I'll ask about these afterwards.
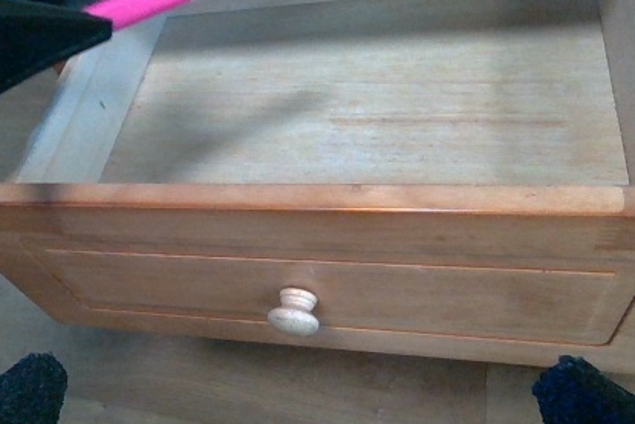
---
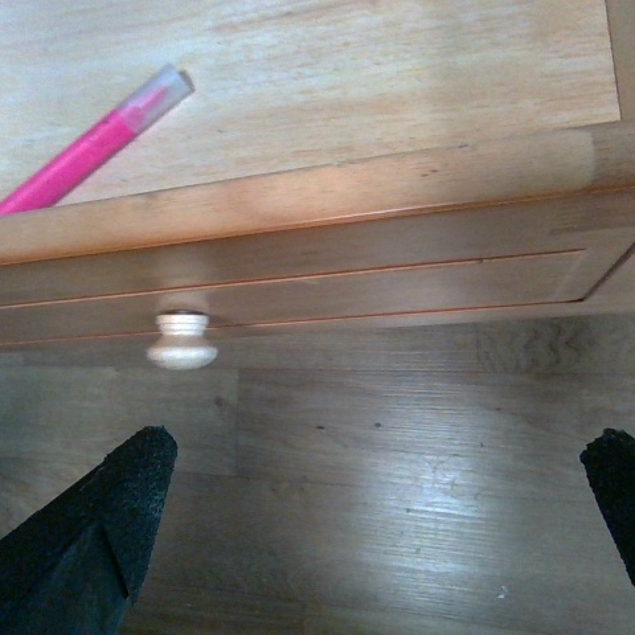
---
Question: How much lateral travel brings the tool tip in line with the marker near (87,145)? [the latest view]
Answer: 4.9 inches left

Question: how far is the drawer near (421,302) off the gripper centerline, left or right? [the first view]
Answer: 3.2 inches right

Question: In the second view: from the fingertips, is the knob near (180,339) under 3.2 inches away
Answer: nope

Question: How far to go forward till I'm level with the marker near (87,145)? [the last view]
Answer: about 7.4 inches

